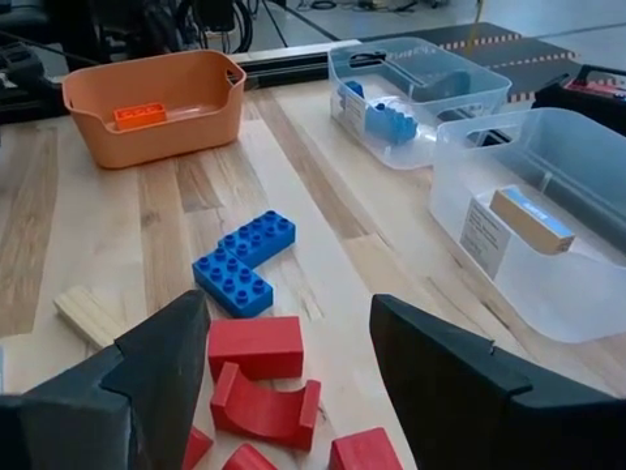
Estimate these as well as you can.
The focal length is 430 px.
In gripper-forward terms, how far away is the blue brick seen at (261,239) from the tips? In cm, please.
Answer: 25 cm.
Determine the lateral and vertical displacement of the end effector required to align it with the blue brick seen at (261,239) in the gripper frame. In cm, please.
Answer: Left by 1 cm; down by 7 cm.
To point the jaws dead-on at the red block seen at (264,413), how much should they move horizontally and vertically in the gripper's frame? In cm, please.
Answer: Left by 1 cm; down by 13 cm.
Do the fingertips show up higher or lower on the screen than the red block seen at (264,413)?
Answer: Higher.
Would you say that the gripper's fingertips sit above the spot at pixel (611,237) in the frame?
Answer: No.
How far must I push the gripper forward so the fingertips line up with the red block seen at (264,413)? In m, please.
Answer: 0.11 m.
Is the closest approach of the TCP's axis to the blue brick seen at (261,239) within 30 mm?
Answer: No.
